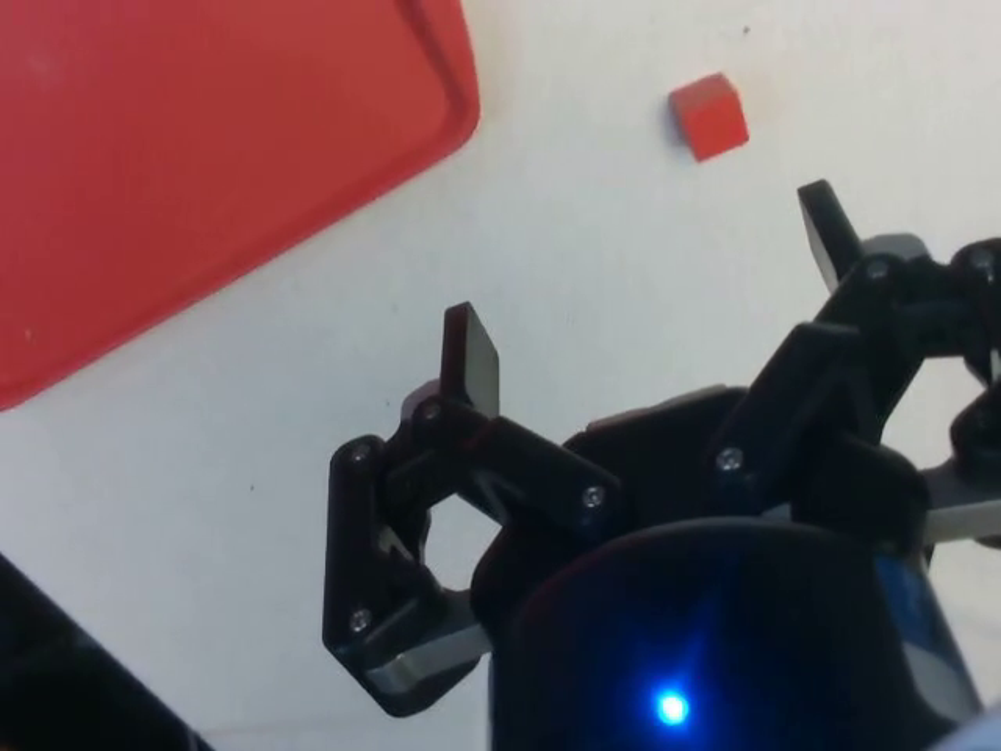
the red block at <710, 119> span across (millimeters):
31
the red block at <710, 119> depth value (millimeters):
480
